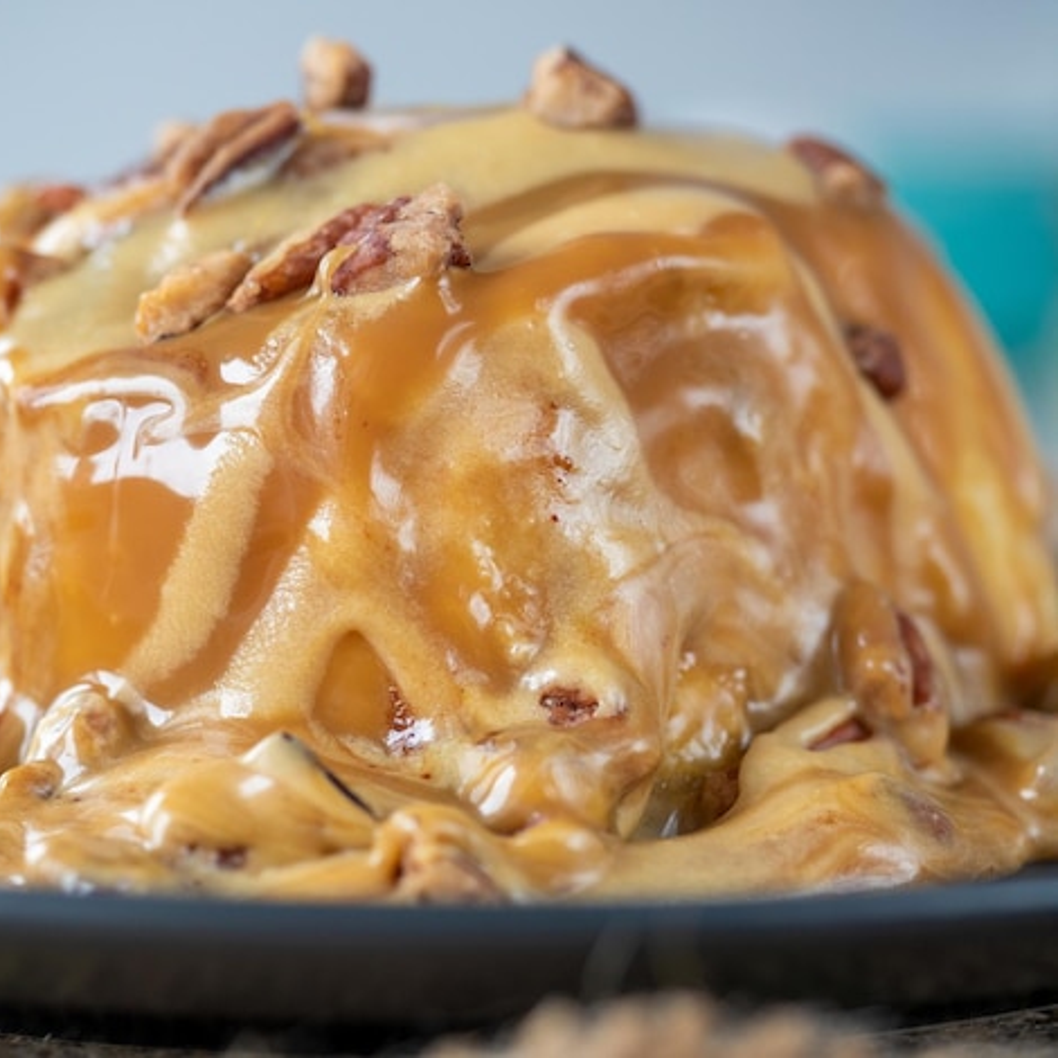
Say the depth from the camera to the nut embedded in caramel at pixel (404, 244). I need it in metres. ~0.22 m
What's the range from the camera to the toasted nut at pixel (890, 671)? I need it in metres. ~0.23 m
